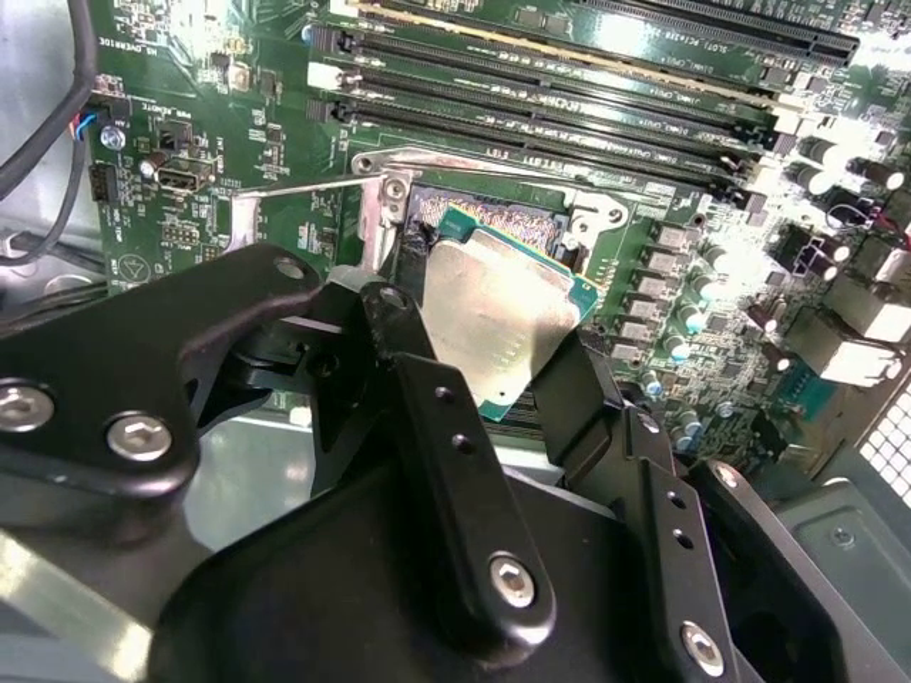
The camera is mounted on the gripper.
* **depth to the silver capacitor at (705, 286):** 9 in
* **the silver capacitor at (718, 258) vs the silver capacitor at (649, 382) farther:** the silver capacitor at (649, 382)
